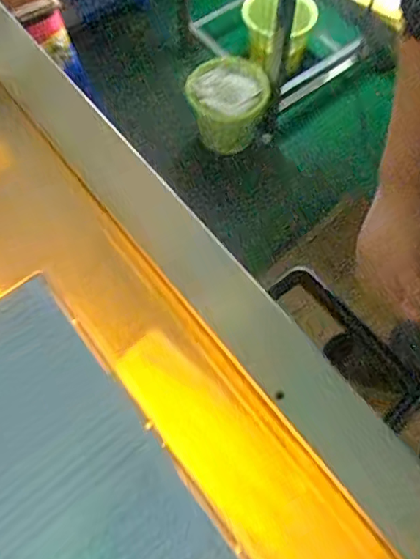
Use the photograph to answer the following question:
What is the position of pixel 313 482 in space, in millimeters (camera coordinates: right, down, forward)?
(111, 215, 578)

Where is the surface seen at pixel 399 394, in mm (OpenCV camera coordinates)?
(192, 115, 533)

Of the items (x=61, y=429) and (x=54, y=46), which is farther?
(x=54, y=46)

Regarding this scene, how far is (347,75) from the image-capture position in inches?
74.60

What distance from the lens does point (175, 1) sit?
201.1 cm

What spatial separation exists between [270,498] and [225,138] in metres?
1.339

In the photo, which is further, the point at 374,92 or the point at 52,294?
the point at 374,92

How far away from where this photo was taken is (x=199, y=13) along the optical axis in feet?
6.412

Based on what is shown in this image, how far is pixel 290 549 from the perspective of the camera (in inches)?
23.81

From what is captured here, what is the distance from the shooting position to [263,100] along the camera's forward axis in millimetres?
1720

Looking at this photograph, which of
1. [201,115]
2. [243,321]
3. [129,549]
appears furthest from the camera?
[201,115]

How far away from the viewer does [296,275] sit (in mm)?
594

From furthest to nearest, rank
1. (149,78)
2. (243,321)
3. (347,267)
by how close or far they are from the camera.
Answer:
(149,78), (243,321), (347,267)

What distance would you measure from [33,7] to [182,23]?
0.679 metres

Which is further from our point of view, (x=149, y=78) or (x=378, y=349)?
(x=149, y=78)

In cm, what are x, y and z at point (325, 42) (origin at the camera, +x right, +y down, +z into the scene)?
(43.0, -88.3, 185.5)

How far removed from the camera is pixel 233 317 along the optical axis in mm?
962

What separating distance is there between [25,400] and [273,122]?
1528 millimetres

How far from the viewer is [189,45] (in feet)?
6.753

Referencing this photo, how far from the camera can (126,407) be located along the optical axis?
55.7 centimetres

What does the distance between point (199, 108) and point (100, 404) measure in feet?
4.447

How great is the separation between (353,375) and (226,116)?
1.324 metres

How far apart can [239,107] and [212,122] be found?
10.3 centimetres
